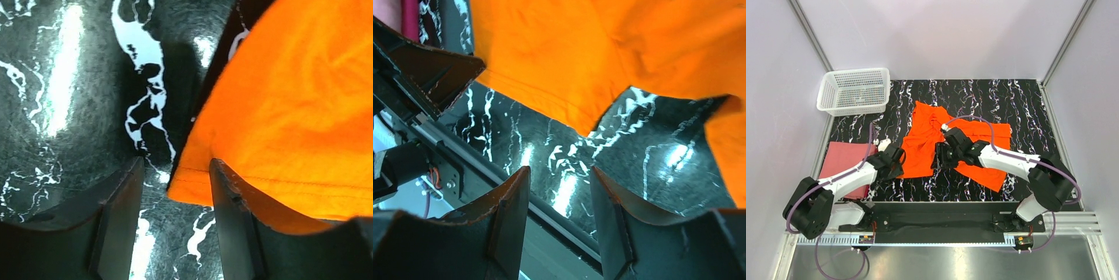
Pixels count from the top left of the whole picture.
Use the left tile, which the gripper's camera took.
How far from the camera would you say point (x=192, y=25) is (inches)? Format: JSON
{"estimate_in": 5.1}
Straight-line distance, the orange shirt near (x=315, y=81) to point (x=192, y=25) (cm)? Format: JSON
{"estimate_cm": 6.6}
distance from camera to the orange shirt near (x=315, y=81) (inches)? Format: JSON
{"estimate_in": 5.7}
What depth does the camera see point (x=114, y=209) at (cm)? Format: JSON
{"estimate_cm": 9.4}
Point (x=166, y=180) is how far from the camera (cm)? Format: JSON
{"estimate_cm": 15.8}
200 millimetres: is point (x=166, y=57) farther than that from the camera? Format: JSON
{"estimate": false}
